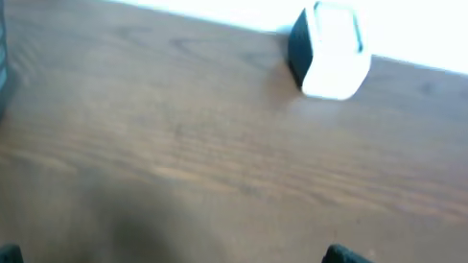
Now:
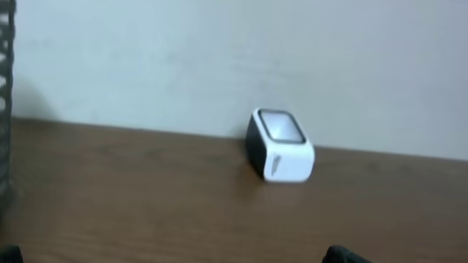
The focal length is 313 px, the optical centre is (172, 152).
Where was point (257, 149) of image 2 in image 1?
[301, 52]
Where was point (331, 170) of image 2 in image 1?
[379, 85]
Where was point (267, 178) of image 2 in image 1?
[305, 89]
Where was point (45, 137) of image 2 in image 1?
[52, 8]
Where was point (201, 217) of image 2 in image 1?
[225, 129]
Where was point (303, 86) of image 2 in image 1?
out of view
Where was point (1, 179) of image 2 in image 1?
out of view
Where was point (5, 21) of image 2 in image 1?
out of view
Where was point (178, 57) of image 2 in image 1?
out of view
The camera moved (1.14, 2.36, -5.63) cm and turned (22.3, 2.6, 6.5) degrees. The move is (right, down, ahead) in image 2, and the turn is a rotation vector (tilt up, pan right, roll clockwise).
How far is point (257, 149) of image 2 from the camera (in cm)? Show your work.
Same point in image 1: (301, 52)
Lens distortion: small
With the camera's turn undone = (301, 52) rotated by (-22.3, -2.6, -6.5) degrees = (274, 165)
Disparity in x = 274 - 257 = 17 px
Pixels from centre = 274 - 172 = 102 px
Depth = (focal length * move right - pixels from centre * move ahead) / disparity = (313 * 1.14 - 102 * (-5.63)) / 17 = (356.82 - (-574.26)) / 17 = 931.08 / 17 = 54.8 cm
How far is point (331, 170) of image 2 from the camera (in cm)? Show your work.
Same point in image 1: (379, 85)
Lens distortion: small
With the camera's turn undone = (379, 85) rotated by (-22.3, -2.6, -6.5) degrees = (354, 187)
Disparity in x = 354 - 331 = 23 px
Pixels from centre = 354 - 172 = 182 px
Depth = (focal length * move right - pixels from centre * move ahead) / disparity = (313 * 1.14 - 182 * (-5.63)) / 23 = (356.82 - (-1024.66)) / 23 = 1381.48 / 23 = 60.1 cm
